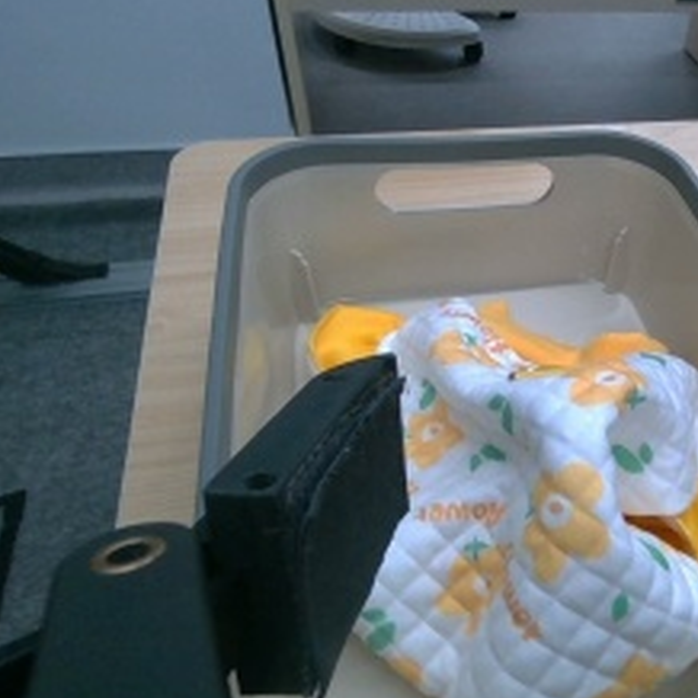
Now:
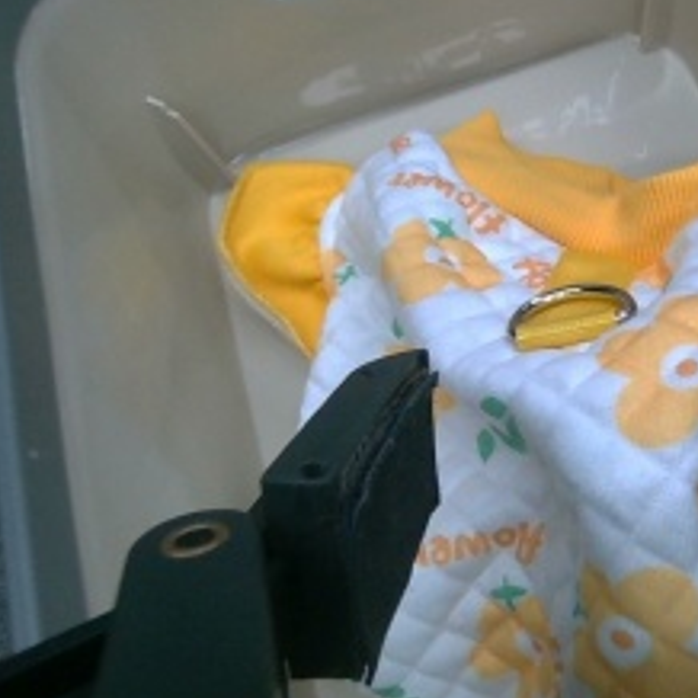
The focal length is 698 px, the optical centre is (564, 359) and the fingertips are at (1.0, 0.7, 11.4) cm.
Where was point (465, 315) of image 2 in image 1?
[480, 372]
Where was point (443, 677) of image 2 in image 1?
[416, 610]
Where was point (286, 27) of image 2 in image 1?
[391, 231]
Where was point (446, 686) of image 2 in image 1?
[416, 619]
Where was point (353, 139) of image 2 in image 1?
[411, 305]
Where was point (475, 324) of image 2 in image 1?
[486, 376]
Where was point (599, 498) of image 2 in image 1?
[554, 429]
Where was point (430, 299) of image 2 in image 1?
[459, 364]
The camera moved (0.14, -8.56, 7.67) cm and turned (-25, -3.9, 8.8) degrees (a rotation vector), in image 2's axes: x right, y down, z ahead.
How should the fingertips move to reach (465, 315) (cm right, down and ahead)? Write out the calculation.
Match in image 1: (480, 372)
Lens distortion: small
Corrected for the turn = (480, 372) rotated by (25, 3.9, -8.8) degrees = (501, 62)
Shift in y = 62 - 315 = -253 px
Pixels from centre = 62 - 359 = -297 px
Depth = (focal length · move down - pixels from centre · move ahead) / shift = (698 · (-8.56) - (-297) · 7.67) / (-253) = (-5974.88 - (-2277.99)) / (-253) = -3696.89 / (-253) = 14.6 cm
Right of the camera = (x - centre x) · depth / focal length = (465 - 564) · 14.6 / 698 = -2.1 cm
Down from the camera = (y - centre y) · depth / focal length = (315 - 359) · 14.6 / 698 = -0.9 cm
Offset = (right, down, depth) - fingertips = (-2.1, -0.9, 14.6) - (1.0, 0.7, 11.4) = (-3.1, -1.6, 3.2) cm
Would closing now pinch that exact spot? no
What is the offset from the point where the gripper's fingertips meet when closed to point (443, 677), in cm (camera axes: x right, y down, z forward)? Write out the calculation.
Match in image 1: (416, 610)
Lens distortion: small
Corrected for the turn = (416, 610) rotated by (25, 3.9, -8.8) degrees = (487, 310)
Shift in y = 310 - 677 = -367 px
Pixels from centre = 310 - 359 = -49 px
Depth = (focal length · move down - pixels from centre · move ahead) / shift = (698 · (-8.56) - (-49) · 7.67) / (-367) = (-5974.88 - (-375.83)) / (-367) = -5599.05 / (-367) = 15.3 cm
Right of the camera = (x - centre x) · depth / focal length = (443 - 564) · 15.3 / 698 = -2.7 cm
Down from the camera = (y - centre y) · depth / focal length = (677 - 359) · 15.3 / 698 = 7.0 cm
Offset = (right, down, depth) - fingertips = (-2.7, 7.0, 15.3) - (1.0, 0.7, 11.4) = (-3.7, 6.3, 3.9) cm
Would closing now pinch that exact spot? no
